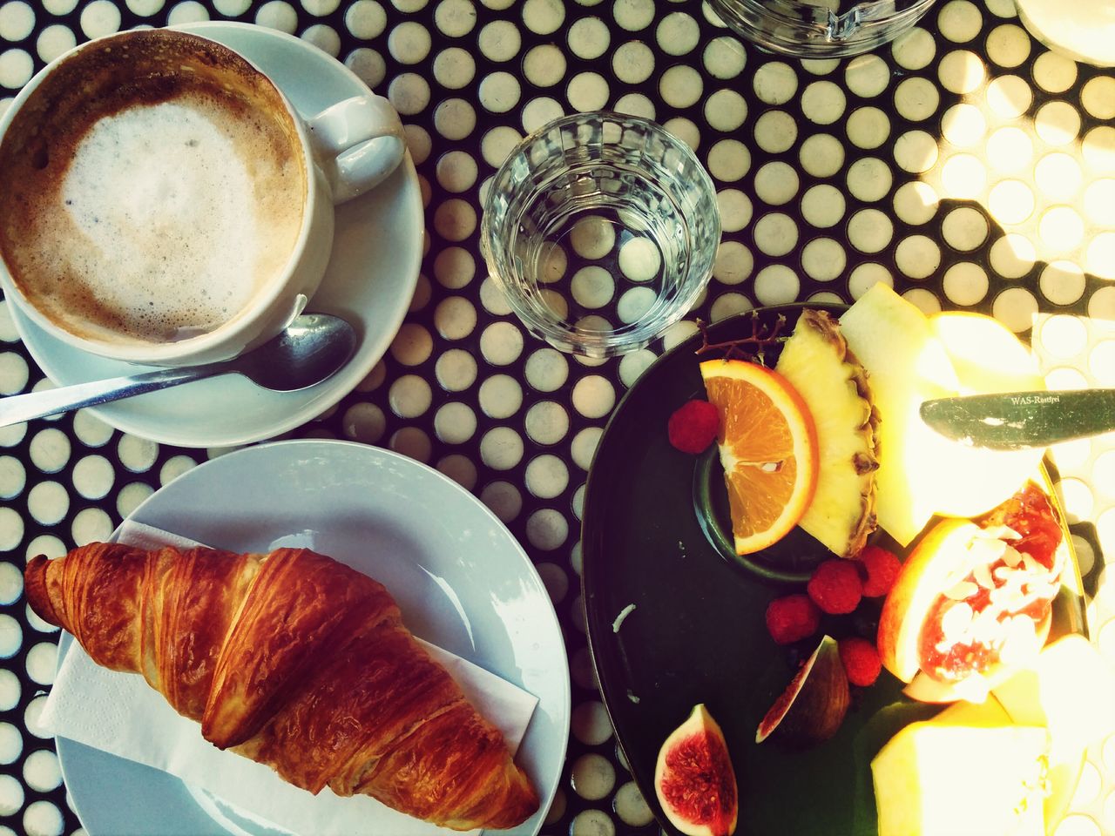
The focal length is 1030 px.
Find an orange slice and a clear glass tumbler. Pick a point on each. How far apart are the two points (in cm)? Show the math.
Orange slice: pixel (763, 449), depth ≈ 36.9 cm
Clear glass tumbler: pixel (601, 231), depth ≈ 40.6 cm
Offset in the image plane ≈ 10.2 cm
Depth offset = 40.6 − 36.9 = 3.7 cm
Total distance = √(offset in the image plane² + depth offset²) = √(10.2² + 3.7²) = 10.9 cm
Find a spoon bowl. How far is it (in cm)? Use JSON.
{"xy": [299, 353], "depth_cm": 35.4}
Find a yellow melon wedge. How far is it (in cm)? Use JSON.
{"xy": [898, 406], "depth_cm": 36.7}
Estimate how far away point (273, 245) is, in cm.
34.3
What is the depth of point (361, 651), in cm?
36.8
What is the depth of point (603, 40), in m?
0.405
